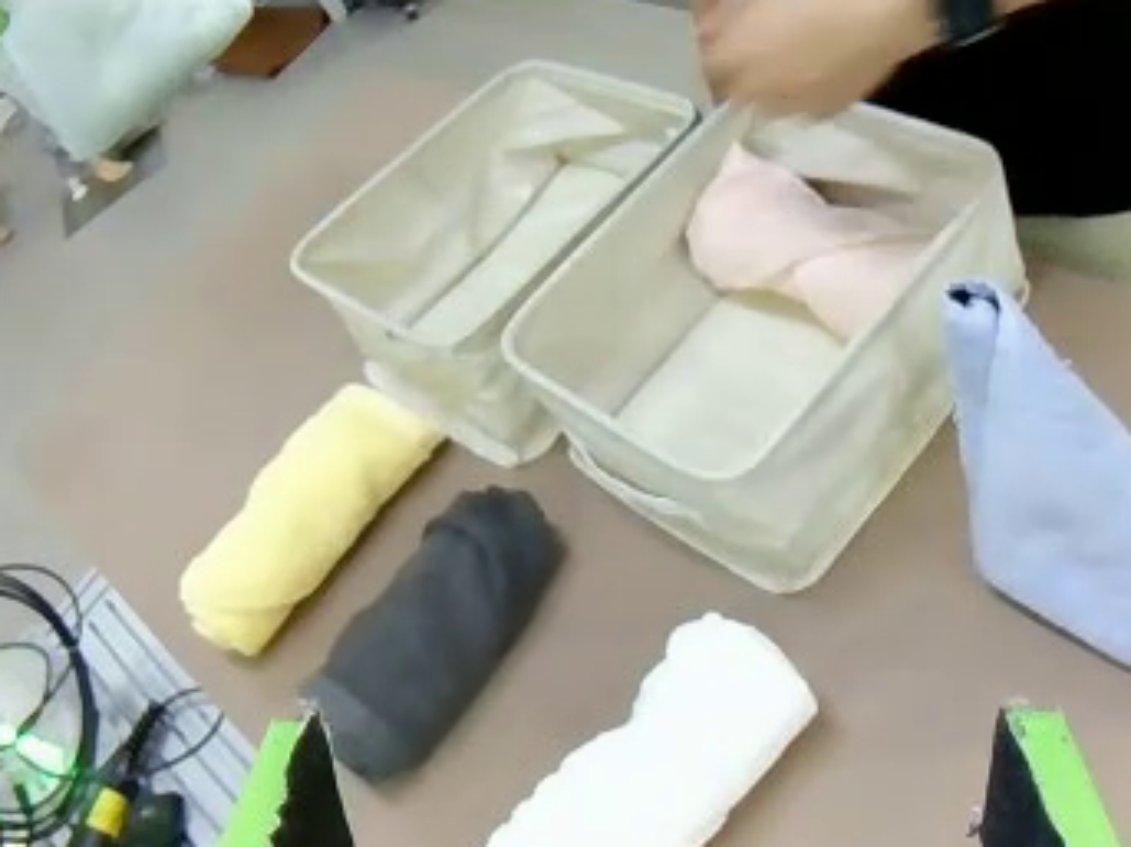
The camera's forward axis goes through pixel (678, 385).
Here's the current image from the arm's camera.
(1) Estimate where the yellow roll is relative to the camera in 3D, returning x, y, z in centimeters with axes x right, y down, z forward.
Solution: (-23.4, 5.4, 84.4)
